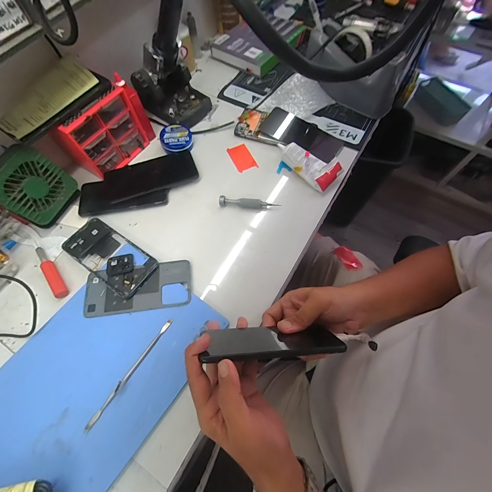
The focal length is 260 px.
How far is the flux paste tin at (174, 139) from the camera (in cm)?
51.9
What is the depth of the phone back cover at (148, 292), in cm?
39.8
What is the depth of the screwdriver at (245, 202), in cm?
45.6
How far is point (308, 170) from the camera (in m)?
0.460
